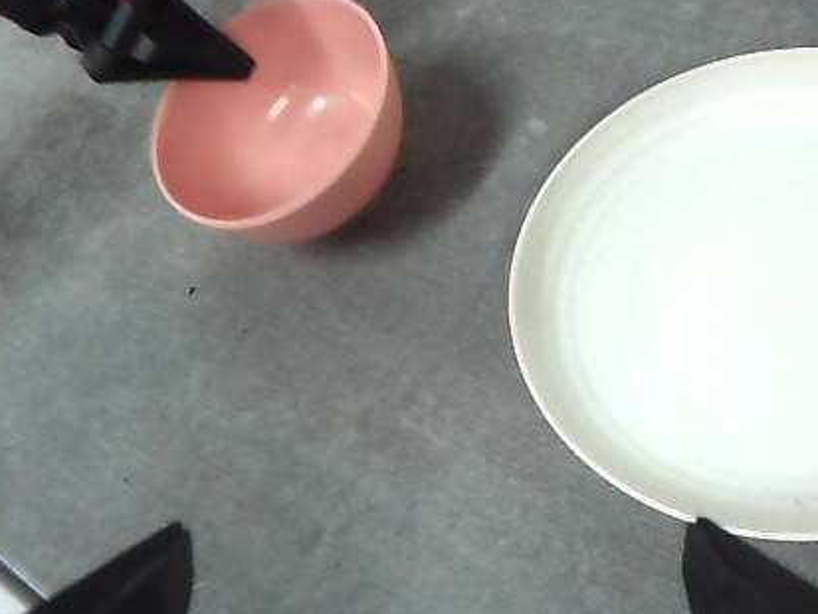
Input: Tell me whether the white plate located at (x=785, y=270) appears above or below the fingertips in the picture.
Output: above
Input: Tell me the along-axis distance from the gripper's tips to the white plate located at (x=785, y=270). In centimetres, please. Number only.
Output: 22.9
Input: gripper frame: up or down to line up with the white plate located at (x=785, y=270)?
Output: down
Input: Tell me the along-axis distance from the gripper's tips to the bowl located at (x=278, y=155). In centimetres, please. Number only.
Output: 35.1
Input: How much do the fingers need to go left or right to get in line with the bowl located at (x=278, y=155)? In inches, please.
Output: left by 3.2
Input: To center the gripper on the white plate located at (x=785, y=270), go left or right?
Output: right
